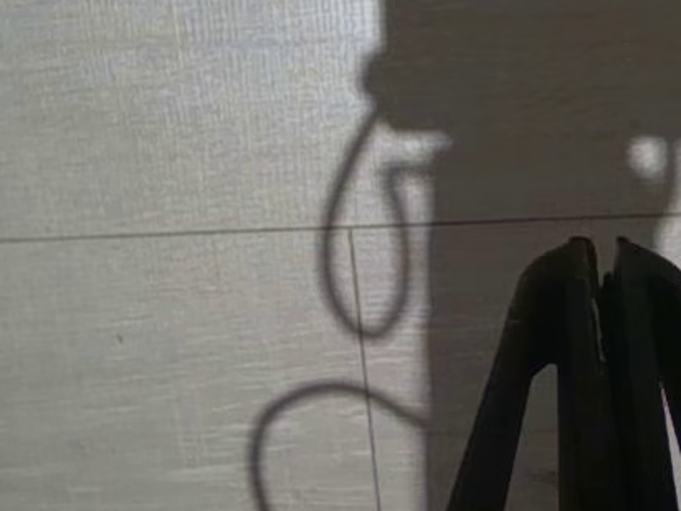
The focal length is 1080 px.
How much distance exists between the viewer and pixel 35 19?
17.81 inches

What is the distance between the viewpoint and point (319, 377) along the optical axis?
48.2 cm

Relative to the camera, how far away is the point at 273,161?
0.455 meters

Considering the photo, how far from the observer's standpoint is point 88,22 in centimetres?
44.9

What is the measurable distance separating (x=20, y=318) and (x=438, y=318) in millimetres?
185

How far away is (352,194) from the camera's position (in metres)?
0.453

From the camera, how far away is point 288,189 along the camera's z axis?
1.500 ft

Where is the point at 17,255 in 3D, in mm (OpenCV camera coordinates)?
(-135, 1, 487)

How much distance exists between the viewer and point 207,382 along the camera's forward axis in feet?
1.617

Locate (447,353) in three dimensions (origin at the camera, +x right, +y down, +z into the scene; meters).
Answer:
(0.048, 0.043, 0.469)

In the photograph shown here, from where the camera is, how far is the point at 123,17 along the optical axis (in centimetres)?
44.6

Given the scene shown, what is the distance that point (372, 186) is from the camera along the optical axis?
451 millimetres

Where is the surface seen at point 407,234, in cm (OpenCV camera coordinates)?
(3.0, -0.9, 45.5)
